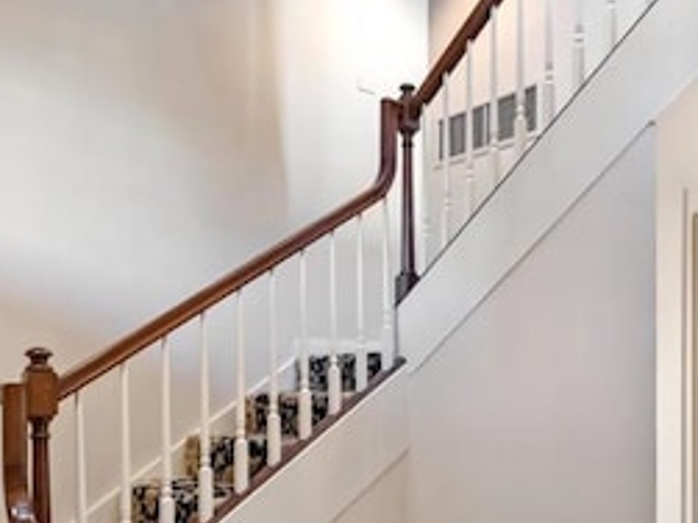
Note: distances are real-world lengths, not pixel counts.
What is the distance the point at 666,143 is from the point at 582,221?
33 centimetres

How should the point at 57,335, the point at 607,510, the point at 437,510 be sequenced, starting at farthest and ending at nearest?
the point at 57,335
the point at 437,510
the point at 607,510

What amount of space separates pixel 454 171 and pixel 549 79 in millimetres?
1658

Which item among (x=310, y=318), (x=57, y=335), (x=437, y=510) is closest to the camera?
(x=437, y=510)

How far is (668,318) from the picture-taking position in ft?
6.95

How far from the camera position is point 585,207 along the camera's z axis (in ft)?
7.70

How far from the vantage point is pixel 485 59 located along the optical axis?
4383 mm

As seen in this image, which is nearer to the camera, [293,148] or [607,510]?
[607,510]

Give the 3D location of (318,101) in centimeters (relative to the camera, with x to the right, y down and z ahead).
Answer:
(-12, -79, 420)

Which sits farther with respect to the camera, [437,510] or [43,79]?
[43,79]

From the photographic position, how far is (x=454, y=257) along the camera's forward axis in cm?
284

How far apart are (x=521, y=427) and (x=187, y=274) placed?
179 centimetres

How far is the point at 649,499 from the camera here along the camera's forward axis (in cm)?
202

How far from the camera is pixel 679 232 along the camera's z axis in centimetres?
221

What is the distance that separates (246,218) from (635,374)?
2.22 metres

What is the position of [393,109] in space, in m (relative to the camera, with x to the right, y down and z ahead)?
(0.20, -0.58, 3.20)

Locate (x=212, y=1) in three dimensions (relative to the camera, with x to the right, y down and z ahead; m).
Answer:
(-0.58, -1.16, 3.94)

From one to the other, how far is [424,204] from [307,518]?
143 centimetres

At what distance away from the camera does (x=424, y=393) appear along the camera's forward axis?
9.42ft

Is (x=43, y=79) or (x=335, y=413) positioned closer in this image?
(x=335, y=413)

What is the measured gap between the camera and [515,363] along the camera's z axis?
8.26 feet

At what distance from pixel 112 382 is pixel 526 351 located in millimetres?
1735

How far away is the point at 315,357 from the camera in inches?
147
